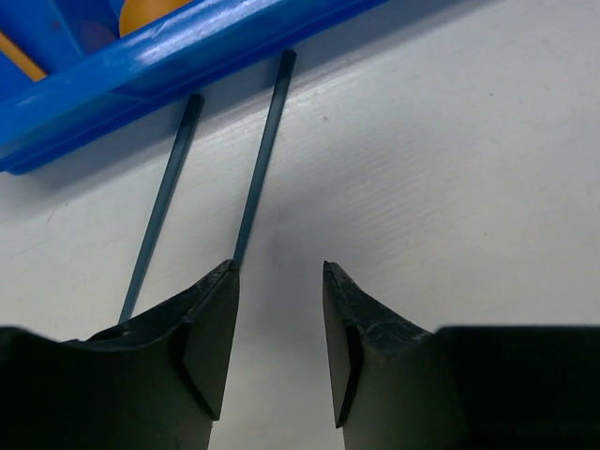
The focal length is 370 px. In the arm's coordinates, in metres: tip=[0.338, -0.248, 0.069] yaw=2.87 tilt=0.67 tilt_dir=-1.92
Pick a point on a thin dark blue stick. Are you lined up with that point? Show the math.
Thin dark blue stick: pixel (184, 138)
Going straight down, the gripper lands at: (278, 237)
Error right in the picture ~ -0.047 m
Error up in the picture ~ 0.053 m
Picture right, in the arm's axes = (cos(yaw), sin(yaw)) = (cos(2.87), sin(2.87)) = (-0.963, 0.268)
Picture up, in the arm's axes = (-sin(yaw), cos(yaw)) = (-0.268, -0.963)
Move = error right * picture right + error up * picture up = -0.047 * (-0.963, 0.268) + 0.053 * (-0.268, -0.963) = (0.031, -0.064) m
New position = tip + move = (0.338, -0.248) + (0.031, -0.064) = (0.369, -0.312) m
Distance to move = sqrt(0.031**2 + (-0.064)**2) = 0.071 m
Lined up (within 0.02 m)? 0.071 >= 0.02, so no
